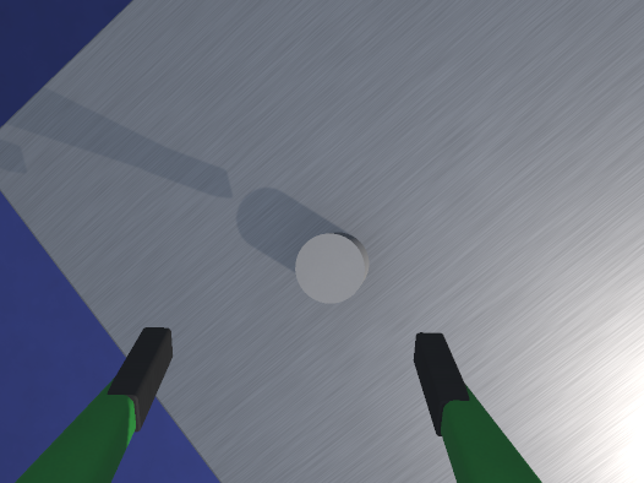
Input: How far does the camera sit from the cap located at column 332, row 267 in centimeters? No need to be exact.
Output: 23
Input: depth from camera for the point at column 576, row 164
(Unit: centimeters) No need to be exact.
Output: 25
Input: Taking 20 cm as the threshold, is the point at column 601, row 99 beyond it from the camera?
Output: Yes
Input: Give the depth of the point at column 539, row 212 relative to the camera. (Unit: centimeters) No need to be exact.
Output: 25
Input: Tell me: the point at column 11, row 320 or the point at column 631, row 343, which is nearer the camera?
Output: point at column 631, row 343
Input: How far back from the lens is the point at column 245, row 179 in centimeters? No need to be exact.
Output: 27
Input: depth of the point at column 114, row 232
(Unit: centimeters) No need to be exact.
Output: 28
